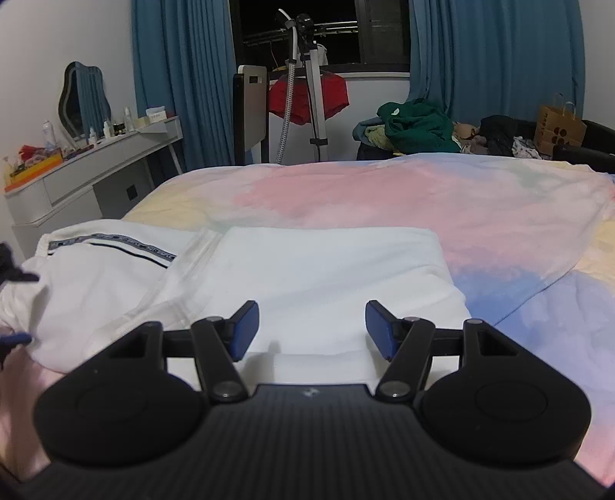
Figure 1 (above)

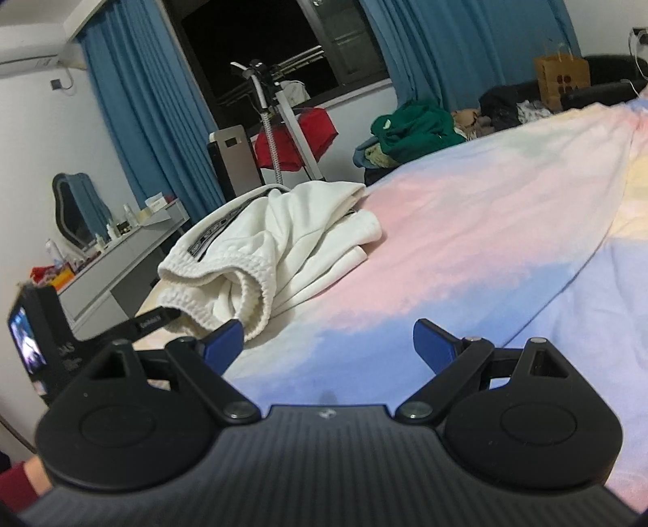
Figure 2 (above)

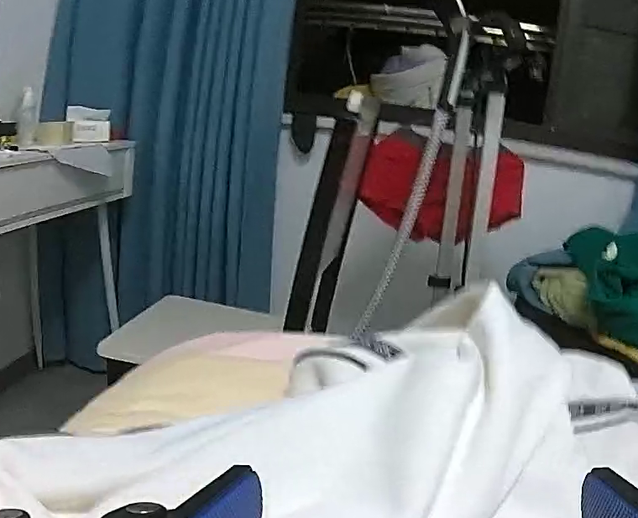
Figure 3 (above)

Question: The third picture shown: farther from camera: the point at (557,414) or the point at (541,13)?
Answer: the point at (541,13)

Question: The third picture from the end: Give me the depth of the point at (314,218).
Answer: 0.467 meters

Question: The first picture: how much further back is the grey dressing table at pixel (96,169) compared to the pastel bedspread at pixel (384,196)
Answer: 0.569 meters

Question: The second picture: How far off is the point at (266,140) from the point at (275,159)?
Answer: 0.217 meters

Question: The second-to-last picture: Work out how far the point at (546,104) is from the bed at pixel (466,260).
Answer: 1.647 meters

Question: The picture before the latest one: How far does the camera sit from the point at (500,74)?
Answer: 1.332 meters

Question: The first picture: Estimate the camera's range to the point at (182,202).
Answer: 0.544 meters

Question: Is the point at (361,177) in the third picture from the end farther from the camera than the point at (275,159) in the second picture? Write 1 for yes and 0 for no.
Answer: 0

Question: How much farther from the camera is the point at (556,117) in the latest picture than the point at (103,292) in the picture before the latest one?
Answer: 0.799 meters

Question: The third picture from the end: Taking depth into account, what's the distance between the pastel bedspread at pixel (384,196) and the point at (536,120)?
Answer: 1.760 meters

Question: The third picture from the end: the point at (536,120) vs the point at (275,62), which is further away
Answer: the point at (275,62)

